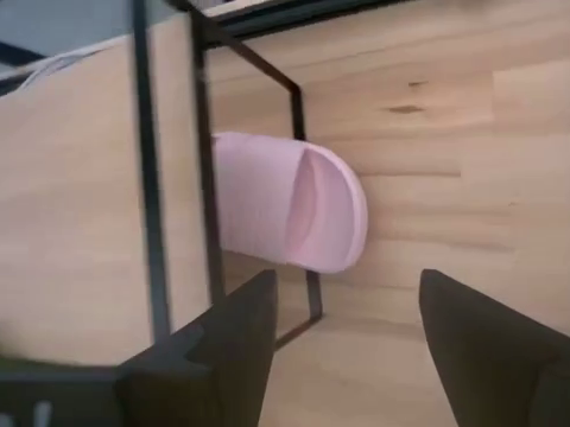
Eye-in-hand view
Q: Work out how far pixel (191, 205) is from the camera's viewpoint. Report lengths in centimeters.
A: 20.3 centimeters
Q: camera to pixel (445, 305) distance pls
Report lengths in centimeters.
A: 8.5 centimeters
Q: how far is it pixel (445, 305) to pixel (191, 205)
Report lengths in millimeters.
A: 147 millimeters
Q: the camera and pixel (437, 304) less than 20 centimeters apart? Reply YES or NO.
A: YES
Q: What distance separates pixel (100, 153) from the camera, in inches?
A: 9.6 inches
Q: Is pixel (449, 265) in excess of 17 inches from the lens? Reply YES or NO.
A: NO
